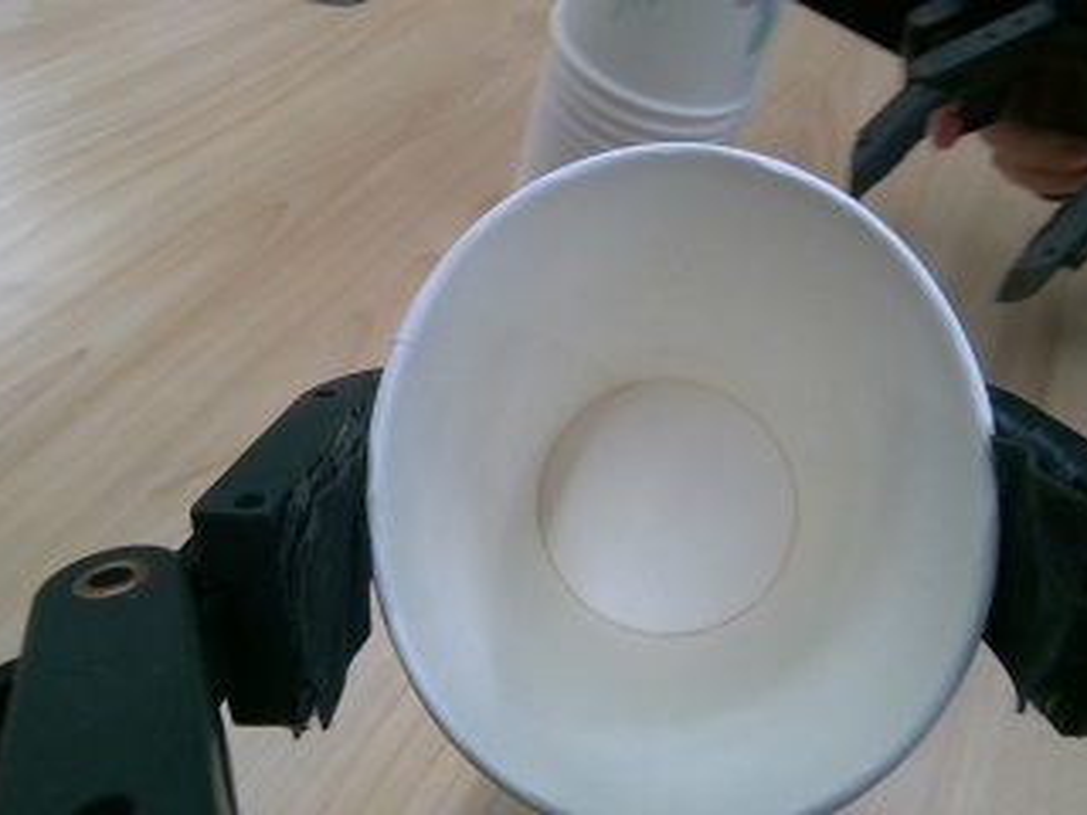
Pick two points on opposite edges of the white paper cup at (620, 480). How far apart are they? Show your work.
Real span ≈ 7.1 cm
Endpoints: (371, 480), (993, 480)
Apparent span = 993 − 371 = 622 px
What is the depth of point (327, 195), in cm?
31.5
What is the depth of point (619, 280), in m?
0.101
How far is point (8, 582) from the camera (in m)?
0.205
